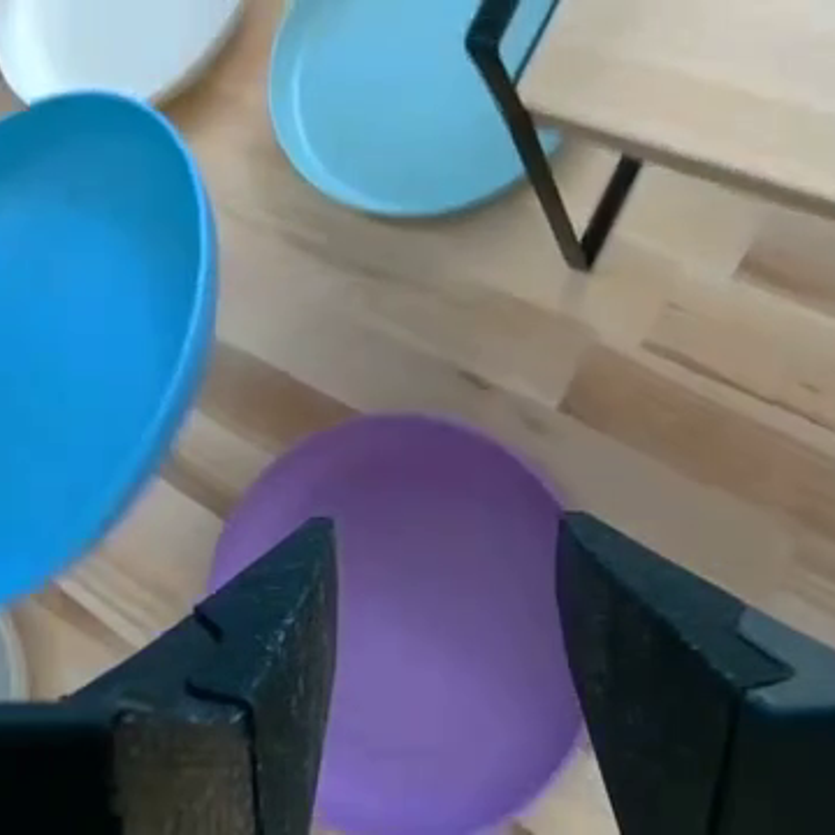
Operator: how far the blue plate at column 10, row 358 from gripper fingers
Tell me briefly.
Robot: Around 23.8 cm to the blue plate at column 10, row 358.
